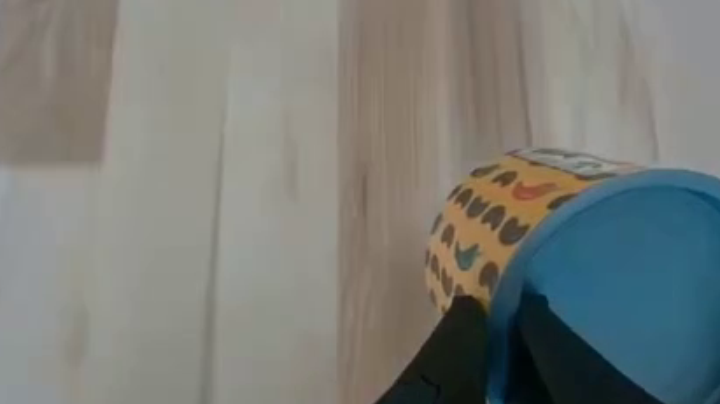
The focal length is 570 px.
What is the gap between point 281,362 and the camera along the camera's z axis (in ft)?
0.652

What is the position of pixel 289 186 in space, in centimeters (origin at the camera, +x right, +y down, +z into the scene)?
(-2.5, -0.6, 21.7)

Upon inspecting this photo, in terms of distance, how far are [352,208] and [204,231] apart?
54mm

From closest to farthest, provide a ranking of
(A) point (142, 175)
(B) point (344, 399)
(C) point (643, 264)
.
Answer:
(C) point (643, 264)
(B) point (344, 399)
(A) point (142, 175)

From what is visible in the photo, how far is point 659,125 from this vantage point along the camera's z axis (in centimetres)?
22.4

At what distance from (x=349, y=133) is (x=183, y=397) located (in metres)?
0.111

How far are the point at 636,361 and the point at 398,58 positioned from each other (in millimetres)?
159

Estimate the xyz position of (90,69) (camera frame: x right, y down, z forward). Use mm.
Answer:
(-102, -50, 230)

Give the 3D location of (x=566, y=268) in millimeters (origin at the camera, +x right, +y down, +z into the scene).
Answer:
(40, 13, 105)

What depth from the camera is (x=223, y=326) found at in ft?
0.664

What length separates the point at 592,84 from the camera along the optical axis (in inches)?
9.01

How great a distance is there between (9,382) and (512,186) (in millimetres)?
180

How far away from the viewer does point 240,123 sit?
0.224 metres

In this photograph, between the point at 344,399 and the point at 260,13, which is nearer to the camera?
the point at 344,399

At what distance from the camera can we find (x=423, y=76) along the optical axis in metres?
0.229

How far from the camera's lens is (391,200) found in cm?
21.5

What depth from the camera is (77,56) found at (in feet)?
0.758

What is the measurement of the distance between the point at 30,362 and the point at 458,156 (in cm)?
16.6

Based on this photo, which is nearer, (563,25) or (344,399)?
(344,399)

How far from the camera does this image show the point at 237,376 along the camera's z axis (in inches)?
7.78

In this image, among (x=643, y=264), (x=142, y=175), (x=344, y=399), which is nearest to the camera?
(x=643, y=264)

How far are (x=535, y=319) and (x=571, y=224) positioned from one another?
0.026 m

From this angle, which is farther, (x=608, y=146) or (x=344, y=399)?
(x=608, y=146)
